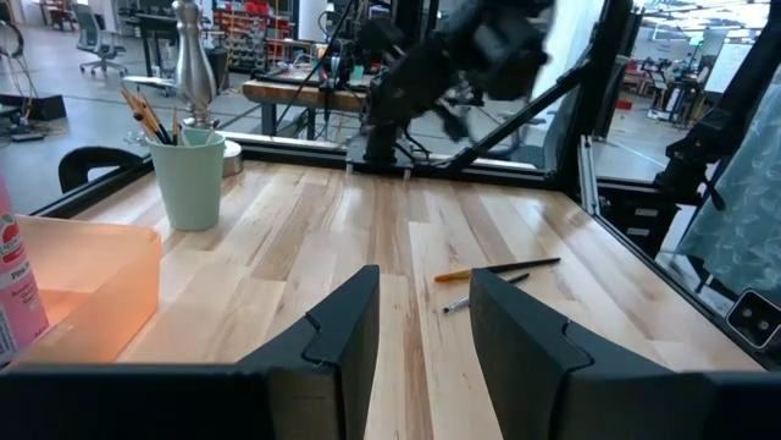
Relative to the gripper, is the translucent orange tray at (93,260) on the left?
=> Yes
Horizontally speaking, is the green cup at (188,165) right of the tool tip?
=> No
how far till the fingertips are even with the green cup at (188,165)
Answer in mm.
=> Around 334 millimetres
How far is the translucent orange tray at (93,260) beyond where the jaws currently end, along the gripper axis, in mm?
=> Around 216 millimetres
